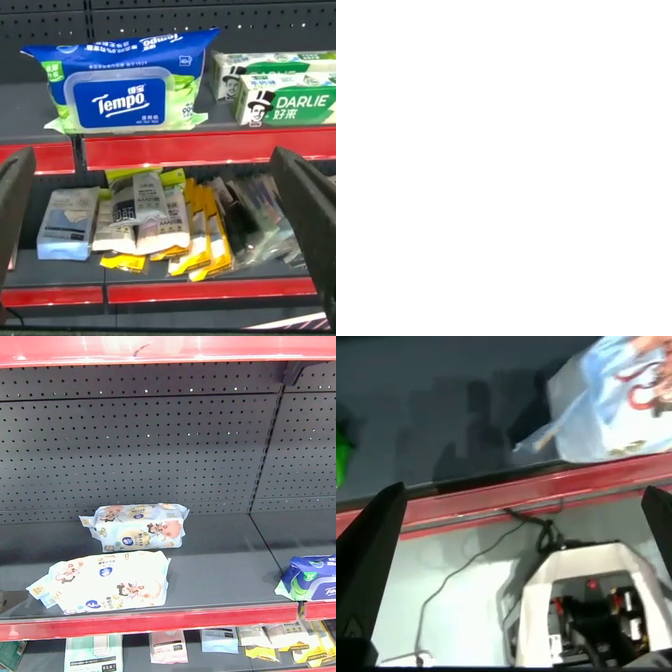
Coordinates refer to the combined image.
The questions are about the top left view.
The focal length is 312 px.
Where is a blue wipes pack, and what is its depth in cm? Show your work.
Pixel: (124, 84)
Endpoints: (120, 40), (128, 131)
Apparent size = √((128 − 120)² + (131 − 40)²) = 91 px
True size ≈ 9.7 cm
Depth = focal length × true size ÷ apparent size = 312 × 9.7 ÷ 91 = 33.3 cm
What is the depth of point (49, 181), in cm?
82.7
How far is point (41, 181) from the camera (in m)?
0.82
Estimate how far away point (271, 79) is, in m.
0.35
